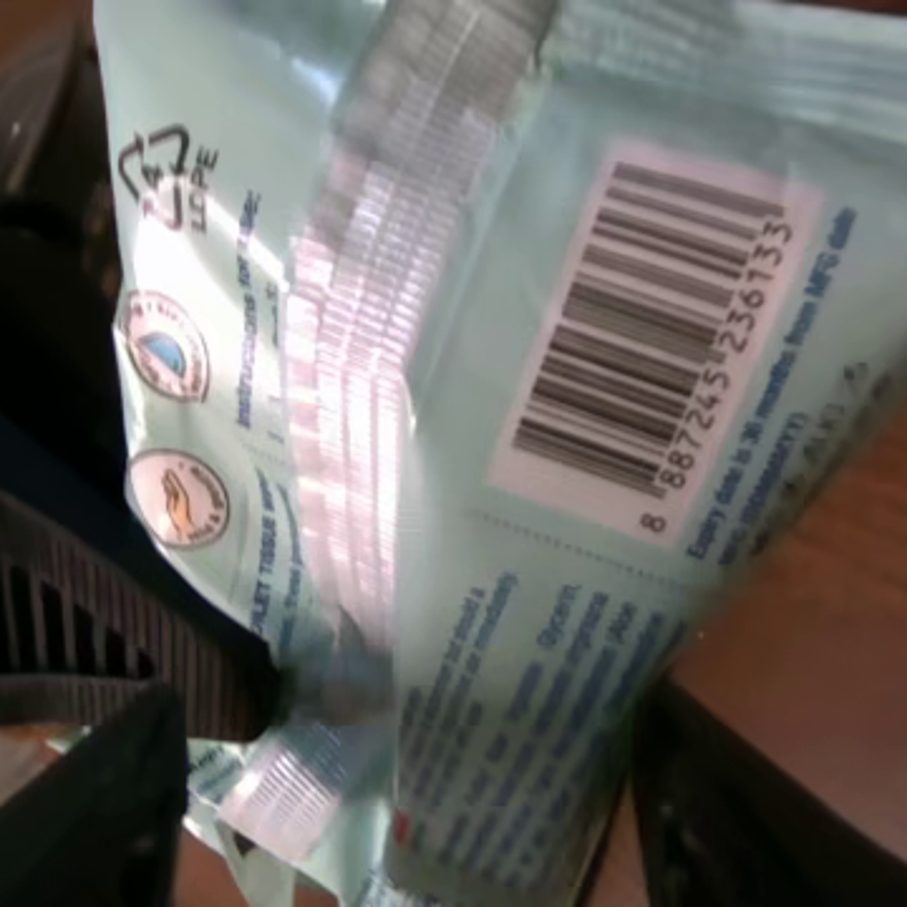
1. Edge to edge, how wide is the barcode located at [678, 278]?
Around 18 mm.
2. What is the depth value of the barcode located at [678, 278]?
Around 70 mm.
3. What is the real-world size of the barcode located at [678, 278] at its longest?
Around 33 mm.
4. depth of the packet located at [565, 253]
Around 72 mm.
